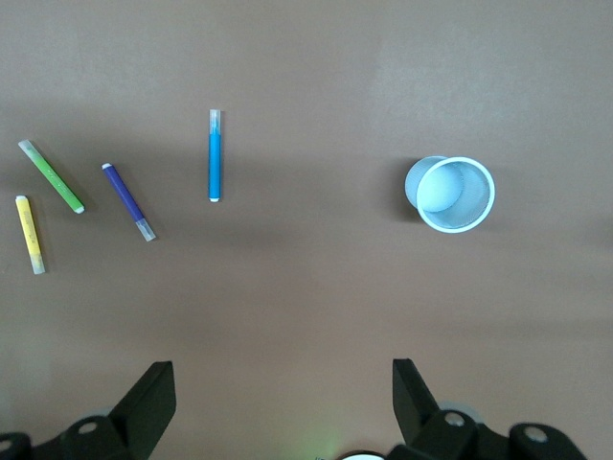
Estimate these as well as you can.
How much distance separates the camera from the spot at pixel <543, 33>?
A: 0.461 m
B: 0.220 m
A
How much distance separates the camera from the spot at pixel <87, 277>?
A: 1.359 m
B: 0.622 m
B
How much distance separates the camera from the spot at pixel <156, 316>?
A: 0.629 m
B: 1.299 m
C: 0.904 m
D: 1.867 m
A
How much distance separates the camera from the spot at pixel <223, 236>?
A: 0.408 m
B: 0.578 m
B
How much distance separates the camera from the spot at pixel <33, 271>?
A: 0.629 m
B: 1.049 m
A
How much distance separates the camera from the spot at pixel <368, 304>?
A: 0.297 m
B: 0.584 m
B
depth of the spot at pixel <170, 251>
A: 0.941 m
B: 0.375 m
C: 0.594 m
C
